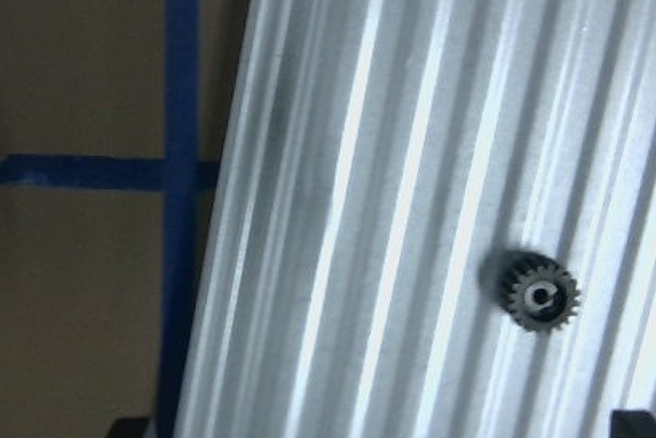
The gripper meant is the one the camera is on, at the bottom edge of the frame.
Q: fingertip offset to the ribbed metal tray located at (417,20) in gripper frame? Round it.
2 centimetres right, then 9 centimetres up, then 7 centimetres forward
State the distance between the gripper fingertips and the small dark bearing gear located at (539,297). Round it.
8 centimetres
